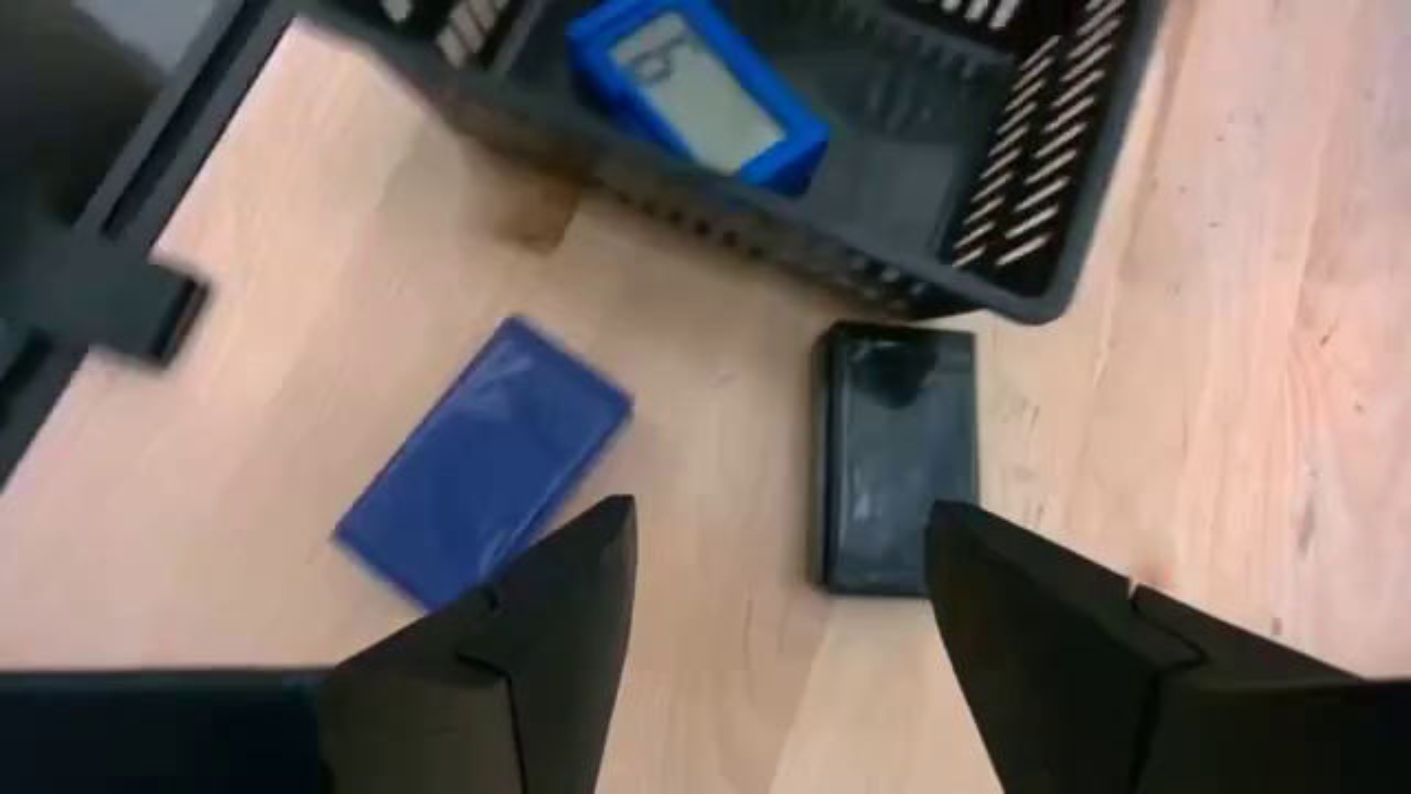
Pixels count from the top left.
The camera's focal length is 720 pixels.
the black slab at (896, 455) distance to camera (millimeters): 161
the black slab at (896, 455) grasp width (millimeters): 37
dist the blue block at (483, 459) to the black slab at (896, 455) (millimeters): 90
